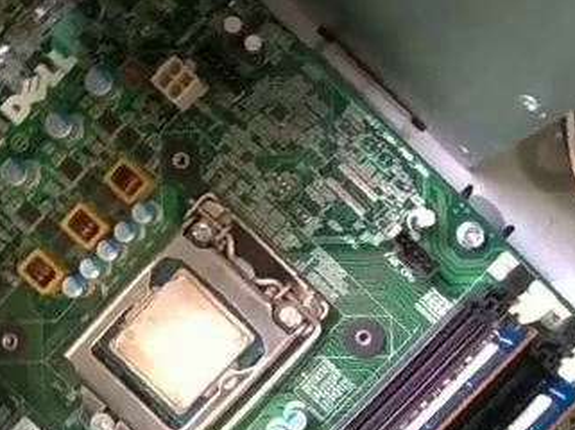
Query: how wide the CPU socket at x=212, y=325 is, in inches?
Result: Best guess: 2.7 inches.
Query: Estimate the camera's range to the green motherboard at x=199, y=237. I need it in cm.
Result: Depth: 20.9 centimeters.
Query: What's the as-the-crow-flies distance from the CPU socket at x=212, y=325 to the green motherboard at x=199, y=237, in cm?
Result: They're about 2.6 centimeters apart.
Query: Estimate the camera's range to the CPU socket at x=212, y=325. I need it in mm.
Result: It's 206 millimeters away.
